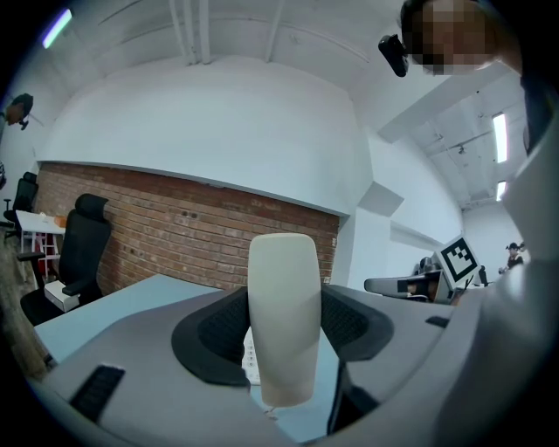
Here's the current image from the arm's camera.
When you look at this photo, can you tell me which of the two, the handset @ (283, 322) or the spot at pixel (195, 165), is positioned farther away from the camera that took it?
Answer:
The spot at pixel (195, 165)
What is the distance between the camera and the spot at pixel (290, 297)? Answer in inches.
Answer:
3.1 in
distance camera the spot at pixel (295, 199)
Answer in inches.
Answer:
32.2 in
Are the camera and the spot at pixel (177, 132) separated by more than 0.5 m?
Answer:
Yes
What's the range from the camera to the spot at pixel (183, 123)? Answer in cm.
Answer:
67.9 cm
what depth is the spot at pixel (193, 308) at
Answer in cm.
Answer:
4.8 cm
